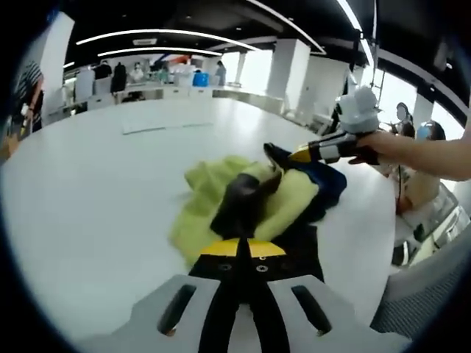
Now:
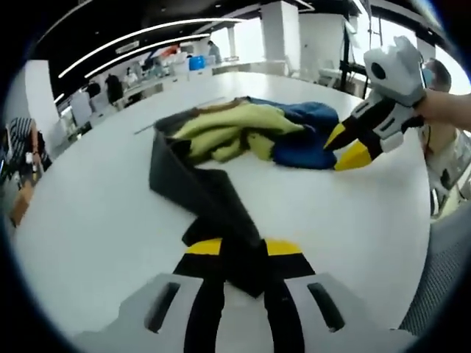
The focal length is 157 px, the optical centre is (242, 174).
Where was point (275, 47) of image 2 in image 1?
[278, 83]
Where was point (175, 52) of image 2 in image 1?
[185, 62]
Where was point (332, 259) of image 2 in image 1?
hidden
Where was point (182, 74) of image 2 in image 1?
[184, 87]
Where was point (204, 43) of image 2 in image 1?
[213, 62]
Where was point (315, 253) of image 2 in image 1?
hidden
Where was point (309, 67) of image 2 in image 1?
[305, 110]
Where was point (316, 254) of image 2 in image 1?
hidden
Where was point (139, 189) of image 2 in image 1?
[116, 190]
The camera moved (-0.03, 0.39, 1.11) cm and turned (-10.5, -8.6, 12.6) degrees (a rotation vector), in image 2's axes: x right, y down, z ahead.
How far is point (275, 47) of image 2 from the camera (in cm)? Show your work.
In image 1: (278, 83)
Lens distortion: too large to triangulate
Depth ≈ 288.0 cm
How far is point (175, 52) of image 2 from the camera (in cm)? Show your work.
In image 1: (185, 62)
Lens distortion: too large to triangulate
Depth ≈ 409.9 cm
